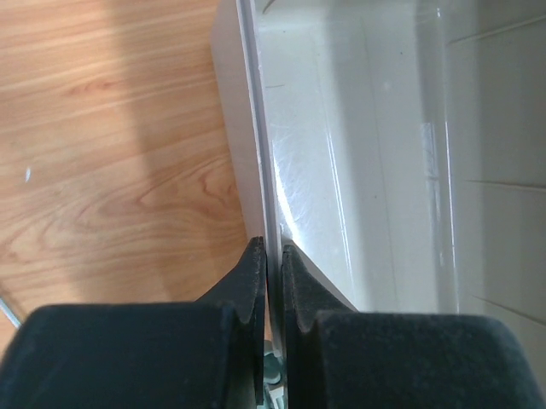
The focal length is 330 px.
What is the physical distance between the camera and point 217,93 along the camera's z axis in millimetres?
205

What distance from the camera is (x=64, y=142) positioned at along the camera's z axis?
0.18 m

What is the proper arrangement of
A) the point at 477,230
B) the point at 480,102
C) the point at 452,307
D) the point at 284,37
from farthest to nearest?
the point at 452,307 > the point at 477,230 > the point at 480,102 > the point at 284,37

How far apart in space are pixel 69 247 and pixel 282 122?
0.15m

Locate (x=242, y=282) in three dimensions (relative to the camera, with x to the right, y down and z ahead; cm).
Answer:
(-1.0, 2.1, 9.5)

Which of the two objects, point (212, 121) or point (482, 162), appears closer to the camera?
point (212, 121)

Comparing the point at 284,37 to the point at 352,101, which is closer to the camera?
the point at 284,37

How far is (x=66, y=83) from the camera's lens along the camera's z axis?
17.6 cm

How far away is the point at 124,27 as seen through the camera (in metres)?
0.18

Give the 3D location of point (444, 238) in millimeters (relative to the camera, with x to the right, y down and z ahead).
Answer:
(138, 25, 275)

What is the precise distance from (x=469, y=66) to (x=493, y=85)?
22 millimetres

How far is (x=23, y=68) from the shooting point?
168 millimetres

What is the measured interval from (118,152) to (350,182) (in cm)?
15.5

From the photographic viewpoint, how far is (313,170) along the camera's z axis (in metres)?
0.23

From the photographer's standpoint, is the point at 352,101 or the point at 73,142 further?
the point at 352,101

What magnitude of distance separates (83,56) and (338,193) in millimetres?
177

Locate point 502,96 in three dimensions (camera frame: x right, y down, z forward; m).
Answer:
(0.148, -0.073, 0.218)

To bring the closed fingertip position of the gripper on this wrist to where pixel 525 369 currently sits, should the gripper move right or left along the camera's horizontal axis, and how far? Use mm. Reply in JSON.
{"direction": "right", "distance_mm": 24}

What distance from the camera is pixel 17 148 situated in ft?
0.57

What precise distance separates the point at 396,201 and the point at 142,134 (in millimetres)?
187

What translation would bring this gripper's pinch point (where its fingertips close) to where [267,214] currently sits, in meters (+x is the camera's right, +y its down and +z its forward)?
(-0.003, -0.016, -0.033)

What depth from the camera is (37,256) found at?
0.18 metres

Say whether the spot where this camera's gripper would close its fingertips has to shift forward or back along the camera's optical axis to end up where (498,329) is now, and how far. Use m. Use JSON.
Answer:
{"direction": "back", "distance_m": 0.116}

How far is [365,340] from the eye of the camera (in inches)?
1.25

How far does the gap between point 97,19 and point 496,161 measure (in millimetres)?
263

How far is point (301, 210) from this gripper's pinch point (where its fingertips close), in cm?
8.9

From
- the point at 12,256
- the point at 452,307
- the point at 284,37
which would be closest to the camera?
the point at 12,256
